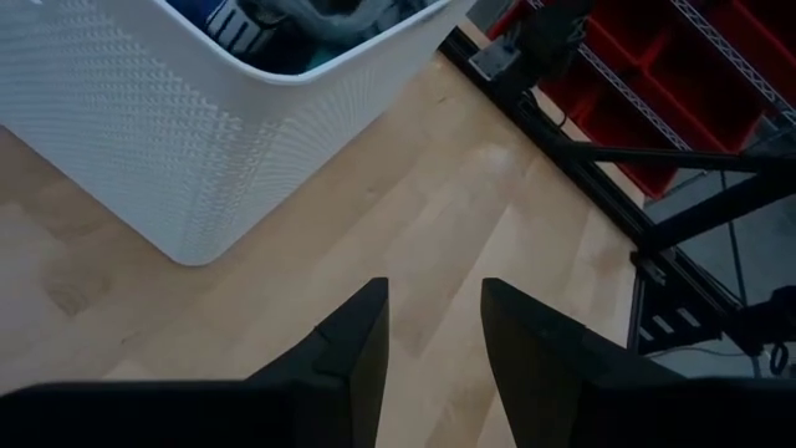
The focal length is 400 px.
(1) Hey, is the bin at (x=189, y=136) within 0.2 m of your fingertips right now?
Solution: Yes.
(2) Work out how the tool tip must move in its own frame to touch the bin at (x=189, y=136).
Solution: Left by 0.100 m, up by 0.034 m, forward by 0.077 m.
